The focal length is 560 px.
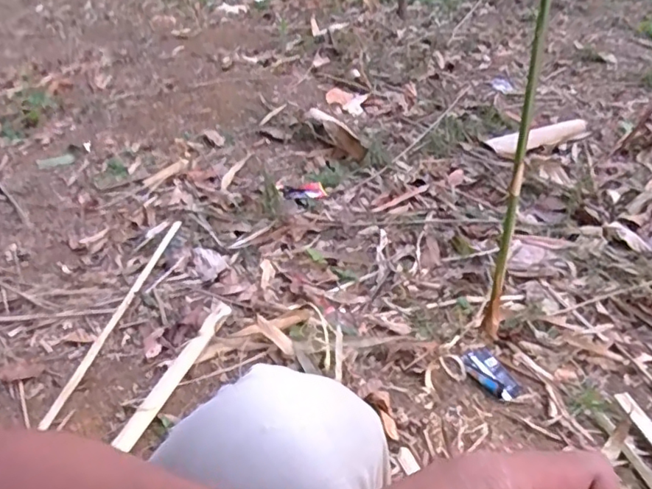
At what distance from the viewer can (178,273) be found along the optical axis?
108.8cm

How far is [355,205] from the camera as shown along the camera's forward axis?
135.5 centimetres

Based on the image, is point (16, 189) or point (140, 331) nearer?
point (140, 331)

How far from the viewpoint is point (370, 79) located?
6.560 feet

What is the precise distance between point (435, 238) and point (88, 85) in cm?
158.5

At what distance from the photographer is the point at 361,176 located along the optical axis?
147.0cm

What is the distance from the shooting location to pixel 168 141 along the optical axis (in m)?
1.623

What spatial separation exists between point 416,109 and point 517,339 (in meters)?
1.064

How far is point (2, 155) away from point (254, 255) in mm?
867

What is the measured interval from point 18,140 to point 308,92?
92.8 centimetres

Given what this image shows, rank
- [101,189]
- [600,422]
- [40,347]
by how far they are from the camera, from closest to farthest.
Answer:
[600,422] < [40,347] < [101,189]

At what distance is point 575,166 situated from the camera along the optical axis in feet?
4.929

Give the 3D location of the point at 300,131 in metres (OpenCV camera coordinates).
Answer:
(-0.077, -0.335, 1.649)

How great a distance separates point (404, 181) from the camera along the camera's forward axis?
1434 mm

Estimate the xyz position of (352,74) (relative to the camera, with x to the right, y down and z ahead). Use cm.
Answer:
(9.6, -61.6, 202.5)

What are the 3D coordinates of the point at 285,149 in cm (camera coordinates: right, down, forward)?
(-11.7, -27.2, 160.2)

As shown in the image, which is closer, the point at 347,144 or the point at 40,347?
the point at 40,347

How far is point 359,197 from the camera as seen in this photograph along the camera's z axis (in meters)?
1.386

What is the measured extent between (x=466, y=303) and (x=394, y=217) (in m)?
0.325

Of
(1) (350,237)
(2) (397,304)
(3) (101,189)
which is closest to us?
(2) (397,304)

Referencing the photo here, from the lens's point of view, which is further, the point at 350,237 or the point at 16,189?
the point at 16,189

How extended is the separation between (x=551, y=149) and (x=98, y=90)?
1633 millimetres

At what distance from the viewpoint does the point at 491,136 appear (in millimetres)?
1634
